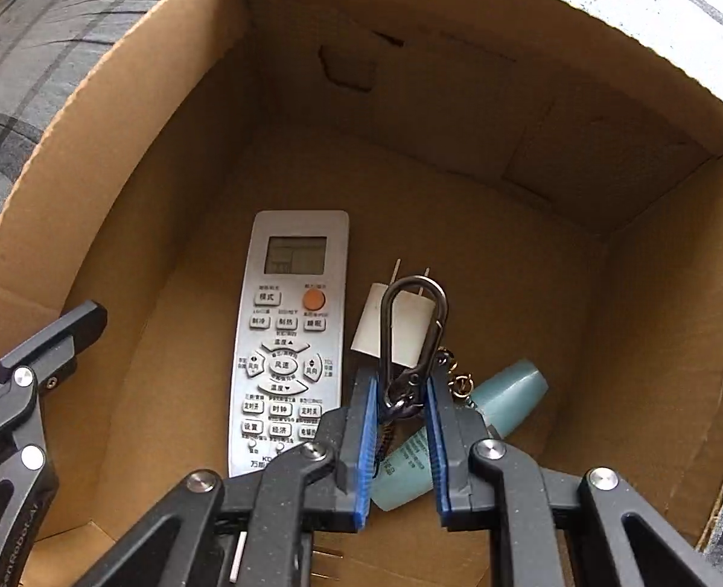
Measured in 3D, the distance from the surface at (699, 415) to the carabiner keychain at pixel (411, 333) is 10.7 cm.
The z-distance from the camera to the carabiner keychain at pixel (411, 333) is 14.3 cm.
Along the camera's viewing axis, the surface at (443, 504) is 6.7 cm out.
